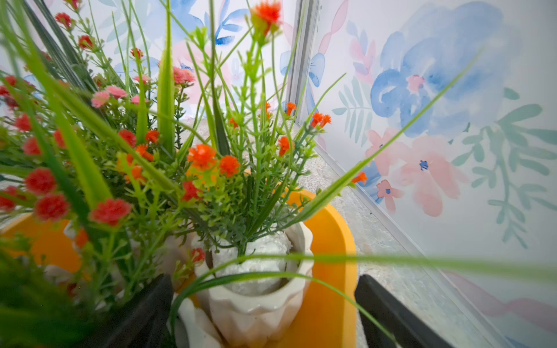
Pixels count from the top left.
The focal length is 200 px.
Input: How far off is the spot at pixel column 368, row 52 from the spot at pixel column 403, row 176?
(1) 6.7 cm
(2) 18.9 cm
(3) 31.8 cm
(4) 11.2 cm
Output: 2
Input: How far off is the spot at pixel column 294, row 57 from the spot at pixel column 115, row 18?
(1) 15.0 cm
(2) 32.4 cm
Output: 2
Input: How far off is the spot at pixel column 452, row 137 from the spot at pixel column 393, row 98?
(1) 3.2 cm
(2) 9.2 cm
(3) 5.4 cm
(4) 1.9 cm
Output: 2
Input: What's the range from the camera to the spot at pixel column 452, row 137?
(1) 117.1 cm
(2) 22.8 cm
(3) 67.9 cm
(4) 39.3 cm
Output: 2
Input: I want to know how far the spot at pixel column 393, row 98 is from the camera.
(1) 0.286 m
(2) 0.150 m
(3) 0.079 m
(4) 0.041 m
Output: 1
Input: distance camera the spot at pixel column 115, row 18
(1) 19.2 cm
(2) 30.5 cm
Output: 2
